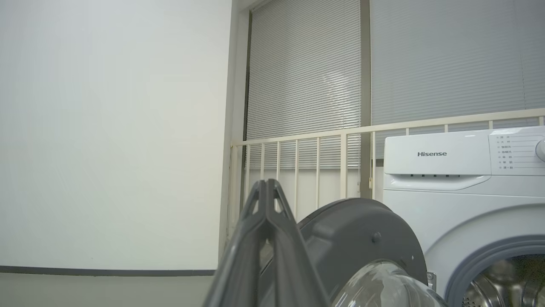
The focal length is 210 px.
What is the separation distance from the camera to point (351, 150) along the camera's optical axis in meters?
1.107

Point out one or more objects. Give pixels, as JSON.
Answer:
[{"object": "door", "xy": [353, 230]}, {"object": "white railing", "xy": [298, 140]}]

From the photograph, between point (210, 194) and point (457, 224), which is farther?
point (210, 194)

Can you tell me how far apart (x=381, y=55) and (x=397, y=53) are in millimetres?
73

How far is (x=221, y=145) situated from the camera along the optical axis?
55.90 inches

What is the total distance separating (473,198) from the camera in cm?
37.7

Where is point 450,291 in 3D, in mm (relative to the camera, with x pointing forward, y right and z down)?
(389, 349, 278)

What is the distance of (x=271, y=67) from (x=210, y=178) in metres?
0.900

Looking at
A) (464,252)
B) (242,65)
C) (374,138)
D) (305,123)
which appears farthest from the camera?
(242,65)

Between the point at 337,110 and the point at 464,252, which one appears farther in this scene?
the point at 337,110

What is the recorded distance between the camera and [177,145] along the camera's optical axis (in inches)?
52.61

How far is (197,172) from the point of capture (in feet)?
4.487

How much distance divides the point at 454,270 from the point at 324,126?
0.941 m

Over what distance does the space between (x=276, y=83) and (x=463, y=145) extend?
1.234m

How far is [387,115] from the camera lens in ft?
3.500

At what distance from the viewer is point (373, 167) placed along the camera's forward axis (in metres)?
1.009

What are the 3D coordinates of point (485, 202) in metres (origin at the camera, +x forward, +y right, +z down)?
(0.365, 0.389, 0.098)

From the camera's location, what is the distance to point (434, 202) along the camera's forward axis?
0.417 metres
